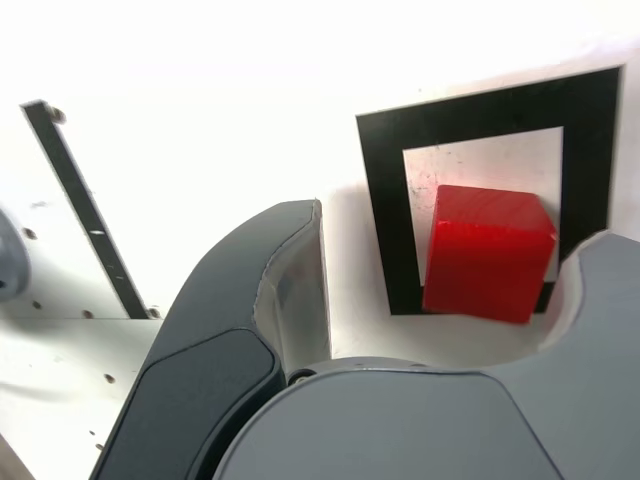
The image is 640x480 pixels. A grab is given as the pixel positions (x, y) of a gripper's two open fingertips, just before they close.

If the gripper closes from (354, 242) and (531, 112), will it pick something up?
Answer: No

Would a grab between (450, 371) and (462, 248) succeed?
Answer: No

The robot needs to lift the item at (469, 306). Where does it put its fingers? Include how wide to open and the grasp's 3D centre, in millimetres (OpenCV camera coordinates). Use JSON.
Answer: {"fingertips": [[404, 231], [558, 249]], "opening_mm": 62, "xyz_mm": [69, 0, 166]}

